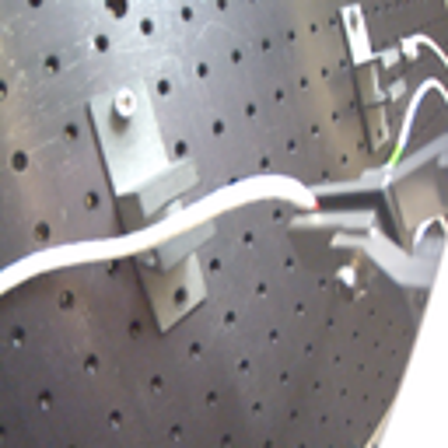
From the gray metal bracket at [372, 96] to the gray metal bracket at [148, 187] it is 8.2 in.
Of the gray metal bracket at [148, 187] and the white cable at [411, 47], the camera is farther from the white cable.
